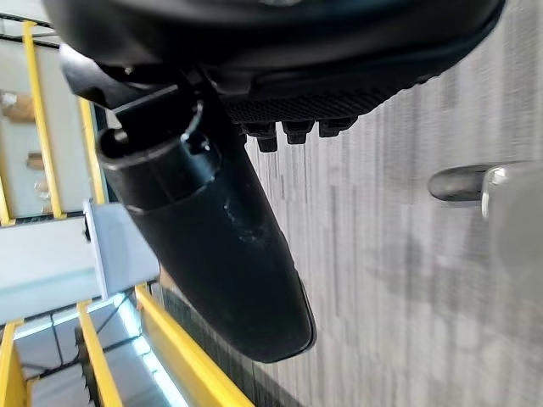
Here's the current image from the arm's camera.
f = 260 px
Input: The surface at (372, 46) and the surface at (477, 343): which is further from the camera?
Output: surface at (477, 343)
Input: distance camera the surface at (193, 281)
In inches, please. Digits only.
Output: 3.0
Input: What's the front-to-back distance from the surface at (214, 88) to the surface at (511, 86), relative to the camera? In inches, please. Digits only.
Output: 15.7
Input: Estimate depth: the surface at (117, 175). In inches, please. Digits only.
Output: 2.4
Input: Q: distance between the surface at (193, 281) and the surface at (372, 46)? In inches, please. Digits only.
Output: 2.9
